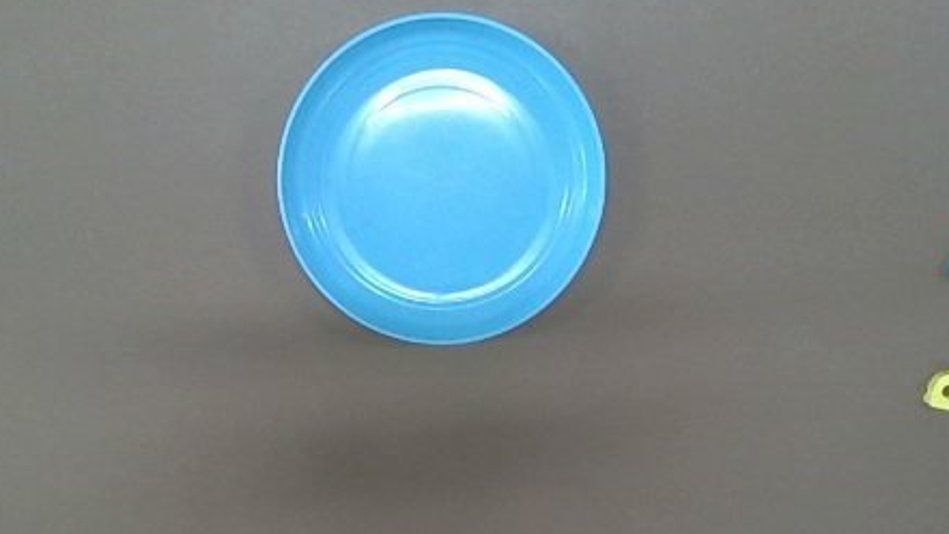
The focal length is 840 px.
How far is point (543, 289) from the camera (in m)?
0.52
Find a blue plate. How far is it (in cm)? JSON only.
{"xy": [442, 179], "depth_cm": 52.0}
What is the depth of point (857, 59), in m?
0.51
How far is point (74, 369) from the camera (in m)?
0.56
